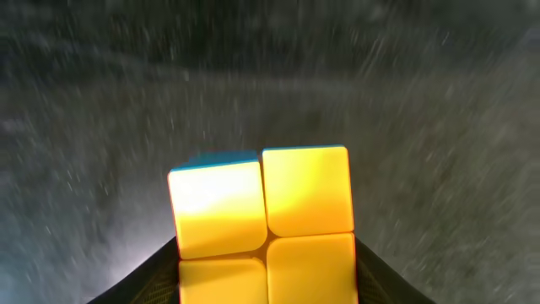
Operator: After rotating the image a quarter turn to the left, would the yellow cube at (216, 191) sit above or below the shelved yellow block at (305, 171)?
Robot: Below.
Operator: Suppose the robot spins its wrist half a turn around the camera's viewing axis. Would the yellow cube at (216, 191) then appear right or left of the shelved yellow block at (305, 171)?
Robot: Right.
